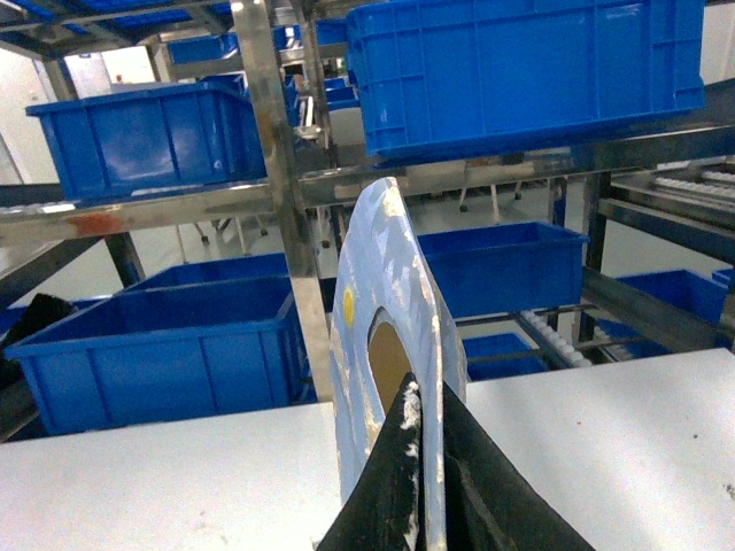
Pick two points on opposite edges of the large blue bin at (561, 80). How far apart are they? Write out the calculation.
Real span: about 41.4 cm
Edge pixels: (357, 80), (701, 80)
Apparent span = 701 - 357 = 344 px
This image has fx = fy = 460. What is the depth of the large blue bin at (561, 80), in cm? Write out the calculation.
Depth = focal length * real span / apparent span = 460 * 41.4 / 344 = 55.4 cm
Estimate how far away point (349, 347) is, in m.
0.153
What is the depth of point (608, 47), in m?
0.541
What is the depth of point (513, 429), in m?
0.625
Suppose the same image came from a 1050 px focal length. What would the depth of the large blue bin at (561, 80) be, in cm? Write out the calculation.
Depth = focal length * real span / apparent span = 1050 * 41.4 / 344 = 126.4 cm
